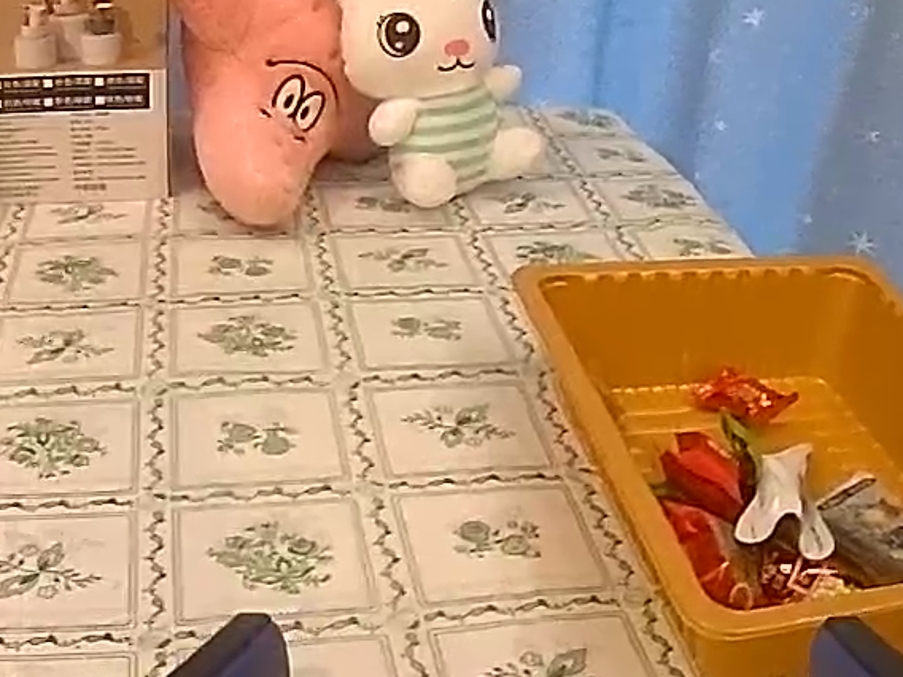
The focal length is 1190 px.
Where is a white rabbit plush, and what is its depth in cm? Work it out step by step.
Position in the image: (417, 35)
Endpoints: (350, 83), (497, 37)
Size in the image = √((497 − 350)² + (83 − 37)²) = 154 px
True size ≈ 10.2 cm
Depth = focal length × true size / size in the image = 1190 × 10.2 / 154 = 78.8 cm
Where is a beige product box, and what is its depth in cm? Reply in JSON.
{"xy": [72, 0], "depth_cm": 68.6}
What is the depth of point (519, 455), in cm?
56.9
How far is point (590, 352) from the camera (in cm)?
61.6
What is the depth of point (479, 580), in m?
0.491
